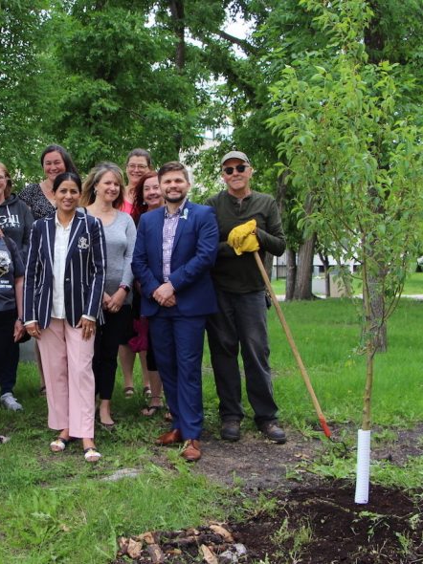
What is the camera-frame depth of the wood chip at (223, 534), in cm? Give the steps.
Edge pixels: (211, 524), (233, 541)
Actual span parallel to the image plane ≈ 15.0 cm
Span in the image = √((233 - 211)² + (541 - 524)²) = 28 px
Focal length ≈ 660 px
Distance = focal length × actual span / span in the image = 660 × 15.0 / 28 = 353.6 cm
